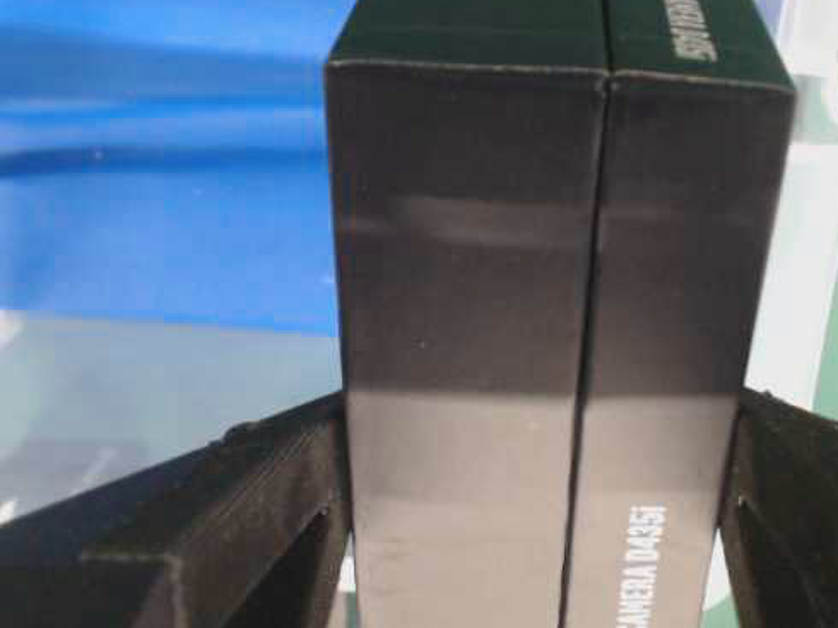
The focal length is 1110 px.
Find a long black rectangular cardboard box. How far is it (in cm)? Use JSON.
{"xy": [469, 64], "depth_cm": 10.3}
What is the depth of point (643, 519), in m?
0.140
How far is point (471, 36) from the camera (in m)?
0.109
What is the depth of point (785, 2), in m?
0.260
